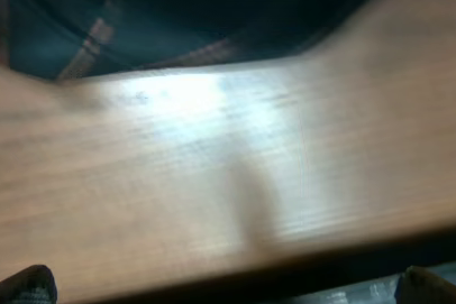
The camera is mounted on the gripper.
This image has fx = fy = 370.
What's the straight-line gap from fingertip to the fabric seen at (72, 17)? 8.4 centimeters
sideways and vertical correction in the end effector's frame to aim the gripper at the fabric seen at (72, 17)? left 4.2 centimeters / up 6.3 centimeters
